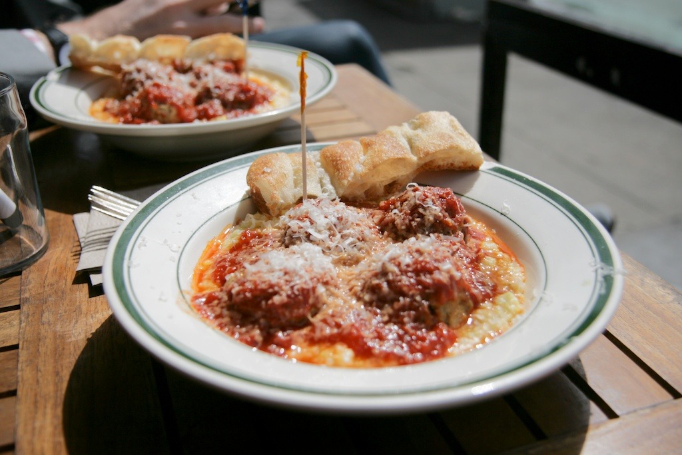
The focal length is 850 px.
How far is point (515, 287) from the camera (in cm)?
46.9
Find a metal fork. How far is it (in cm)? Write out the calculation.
Pixel: (111, 202)
Edge pixels: (88, 194), (133, 210)
Apparent size = √((133 - 88)² + (210 - 194)²) = 48 px
Actual size ≈ 3.1 cm
Depth = focal length · actual size / apparent size = 850 · 3.1 / 48 = 54.9 cm
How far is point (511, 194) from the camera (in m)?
0.527
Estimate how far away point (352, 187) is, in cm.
55.6
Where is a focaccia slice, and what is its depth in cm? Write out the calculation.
Pixel: (367, 162)
Edge pixels: (251, 191), (474, 140)
Apparent size = √((474 - 251)² + (191 - 140)²) = 229 px
Actual size ≈ 15.0 cm
Depth = focal length · actual size / apparent size = 850 · 15.0 / 229 = 55.7 cm
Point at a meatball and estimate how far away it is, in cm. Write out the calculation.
Pixel: (423, 212)
Edge pixels: (375, 216), (465, 210)
Apparent size = √((465 - 375)² + (216 - 210)²) = 90 px
Actual size ≈ 5.3 cm
Depth = focal length · actual size / apparent size = 850 · 5.3 / 90 = 50.1 cm
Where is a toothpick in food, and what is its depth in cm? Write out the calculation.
Pixel: (303, 118)
Edge pixels: (302, 50), (304, 198)
Apparent size = √((304 - 302)² + (198 - 50)²) = 148 px
Actual size ≈ 8.3 cm
Depth = focal length · actual size / apparent size = 850 · 8.3 / 148 = 47.7 cm
